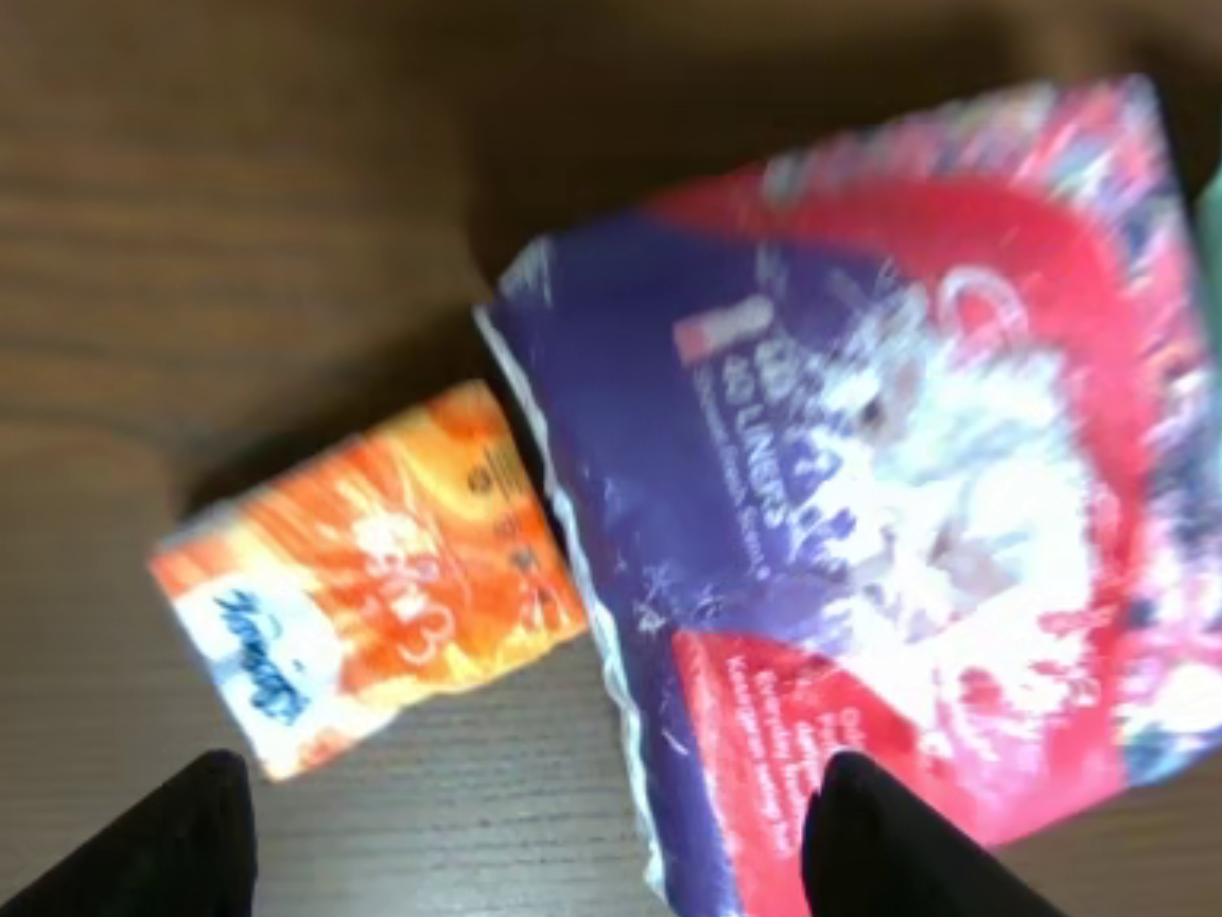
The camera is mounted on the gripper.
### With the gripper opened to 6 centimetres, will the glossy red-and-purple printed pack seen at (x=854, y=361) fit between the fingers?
no

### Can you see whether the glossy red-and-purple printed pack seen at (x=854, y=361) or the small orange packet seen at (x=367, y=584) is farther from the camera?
the small orange packet

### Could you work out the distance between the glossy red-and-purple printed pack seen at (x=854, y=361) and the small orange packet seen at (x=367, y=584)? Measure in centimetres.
9.7 centimetres

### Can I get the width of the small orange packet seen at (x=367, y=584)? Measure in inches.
2.7 inches

